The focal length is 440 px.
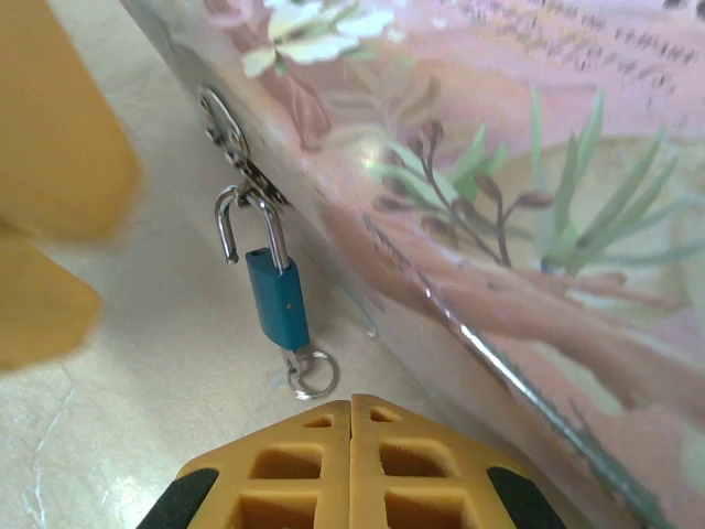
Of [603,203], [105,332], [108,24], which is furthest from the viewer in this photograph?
[108,24]

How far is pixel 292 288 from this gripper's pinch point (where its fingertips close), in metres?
0.043

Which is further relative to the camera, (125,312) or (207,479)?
(125,312)

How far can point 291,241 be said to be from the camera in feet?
0.560

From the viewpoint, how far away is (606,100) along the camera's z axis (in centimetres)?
6.9

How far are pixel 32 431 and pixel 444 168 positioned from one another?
168 mm

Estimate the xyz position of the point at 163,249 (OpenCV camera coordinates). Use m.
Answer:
(-0.078, -0.005, 0.181)

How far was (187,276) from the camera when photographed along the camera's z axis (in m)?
0.172

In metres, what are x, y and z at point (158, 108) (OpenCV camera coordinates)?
(-0.103, -0.082, 0.231)

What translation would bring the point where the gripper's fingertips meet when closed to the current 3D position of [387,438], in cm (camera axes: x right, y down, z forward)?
(0.6, -0.4, -2.1)

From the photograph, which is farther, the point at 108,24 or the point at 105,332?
the point at 108,24

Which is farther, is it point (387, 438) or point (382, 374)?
point (382, 374)

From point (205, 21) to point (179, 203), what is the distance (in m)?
0.107

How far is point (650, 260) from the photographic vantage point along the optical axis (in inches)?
2.13

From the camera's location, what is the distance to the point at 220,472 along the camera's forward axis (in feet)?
0.207

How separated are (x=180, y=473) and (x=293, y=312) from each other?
0.210ft

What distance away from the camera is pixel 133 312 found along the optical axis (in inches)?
6.61

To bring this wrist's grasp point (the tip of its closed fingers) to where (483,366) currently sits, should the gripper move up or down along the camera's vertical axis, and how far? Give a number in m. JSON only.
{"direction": "up", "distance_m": 0.021}

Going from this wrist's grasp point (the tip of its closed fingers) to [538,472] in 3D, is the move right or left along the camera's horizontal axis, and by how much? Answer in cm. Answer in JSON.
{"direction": "right", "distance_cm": 2.6}

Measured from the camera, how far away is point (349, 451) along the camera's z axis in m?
0.069

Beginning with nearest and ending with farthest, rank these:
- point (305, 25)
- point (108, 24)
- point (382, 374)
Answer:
point (305, 25)
point (382, 374)
point (108, 24)

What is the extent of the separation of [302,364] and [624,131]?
112 mm

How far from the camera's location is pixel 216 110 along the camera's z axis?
102 millimetres

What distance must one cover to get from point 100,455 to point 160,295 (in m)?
0.058

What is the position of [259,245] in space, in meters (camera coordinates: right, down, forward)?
(-0.036, -0.007, 0.173)

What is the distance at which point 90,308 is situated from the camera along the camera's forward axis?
0.342 feet

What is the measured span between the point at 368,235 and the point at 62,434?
146mm
